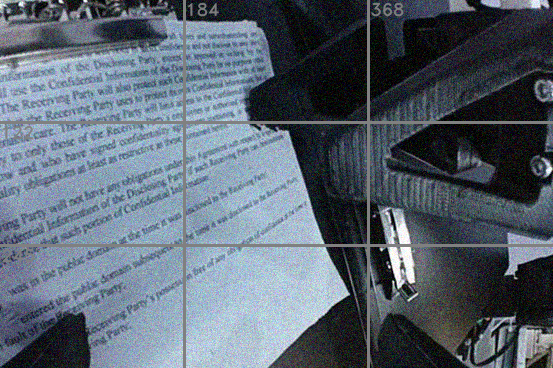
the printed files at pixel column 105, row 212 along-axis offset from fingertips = 1.2 in
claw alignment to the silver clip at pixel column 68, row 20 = 2.1 in left, 3.1 in up
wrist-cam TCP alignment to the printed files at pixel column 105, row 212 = 1.6 in left, 0.9 in up
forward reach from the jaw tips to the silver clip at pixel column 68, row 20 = 2.1 in
